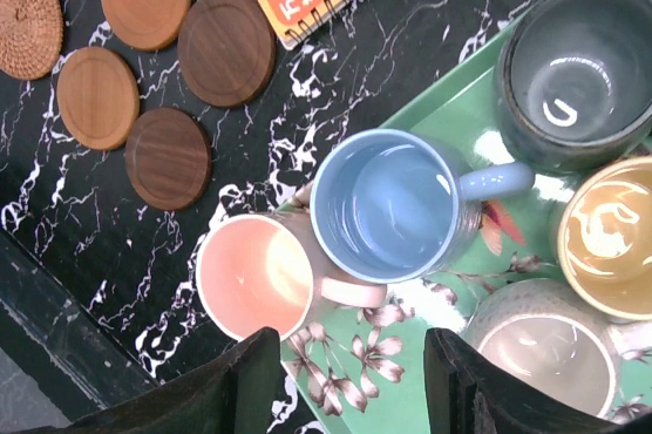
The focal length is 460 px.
Input: If the gripper pulled the yellow mug located at column 650, row 232 sideways toward itself, which way would the yellow mug located at column 650, row 232 slide, right or left, from the camera's view?
Output: left
Input: I want a half-size crop that excludes the yellow mug located at column 650, row 232. Which half do I discard, right or left?
Output: right
